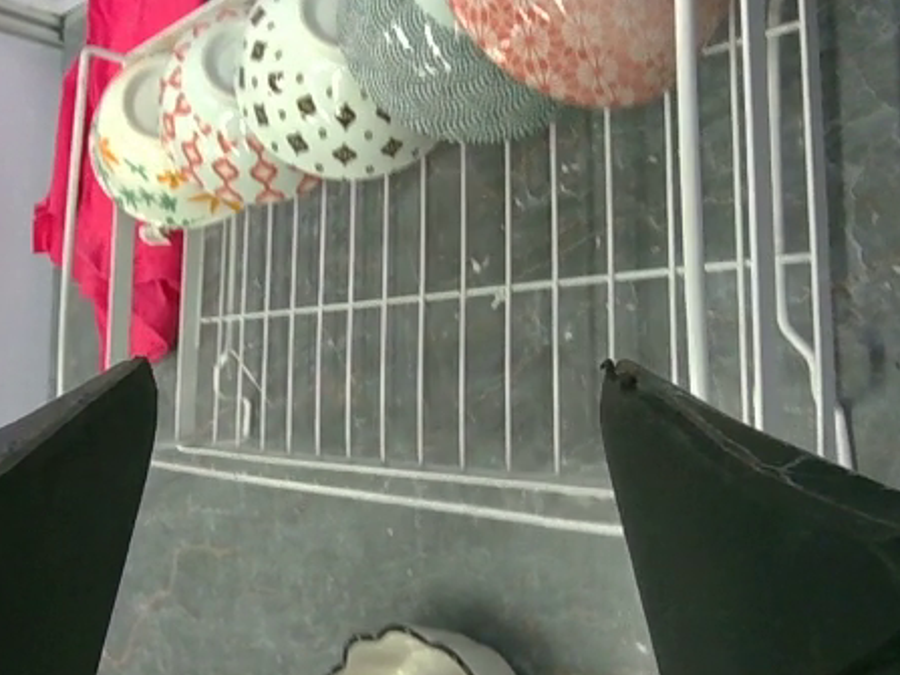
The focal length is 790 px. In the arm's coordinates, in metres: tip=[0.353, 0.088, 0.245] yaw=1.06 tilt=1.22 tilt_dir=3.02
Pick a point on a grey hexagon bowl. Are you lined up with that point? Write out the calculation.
Grey hexagon bowl: pixel (427, 73)
Going straight down, the gripper lands at: (796, 407)
Offset right in the picture ≈ -0.086 m
Offset up in the picture ≈ 0.128 m
Picture right, in the arm's axes = (cos(yaw), sin(yaw)) = (cos(1.06), sin(1.06)) = (0.489, 0.872)
Picture up, in the arm's axes = (-sin(yaw), cos(yaw)) = (-0.872, 0.489)
Move = offset right · picture right + offset up · picture up = -0.086 · (0.489, 0.872) + 0.128 · (-0.872, 0.489) = (-0.154, -0.012) m
New position = tip + move = (0.353, 0.088) + (-0.154, -0.012) = (0.199, 0.076) m
Length of the move = √((-0.154)² + (-0.012)²) = 0.154 m
Lined up (within 0.02 m)? 0.154 ≥ 0.02, so no
